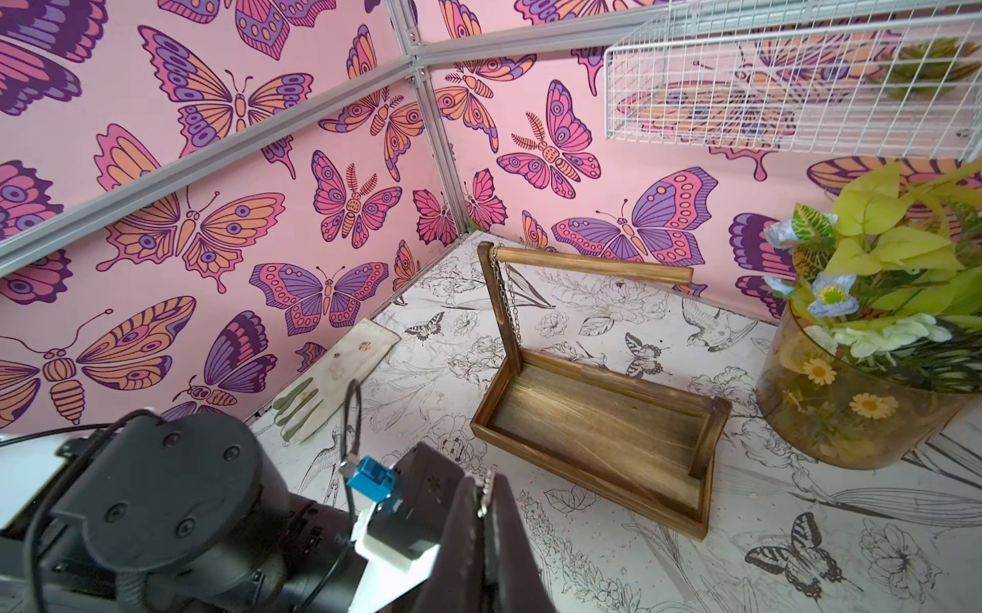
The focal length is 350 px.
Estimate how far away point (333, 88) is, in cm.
65.8
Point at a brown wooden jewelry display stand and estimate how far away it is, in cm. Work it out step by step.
Position in the image: (625, 435)
Opposite edges: (495, 377), (731, 408)
Size in pixels = sqrt((731 - 495)^2 + (408 - 377)^2) = 238 px
Physical size ≈ 32.3 cm
Distance from the camera = focal length * physical size / size in pixels = 350 * 32.3 / 238 = 47.5 cm
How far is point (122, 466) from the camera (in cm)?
14.0
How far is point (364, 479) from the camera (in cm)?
14.4
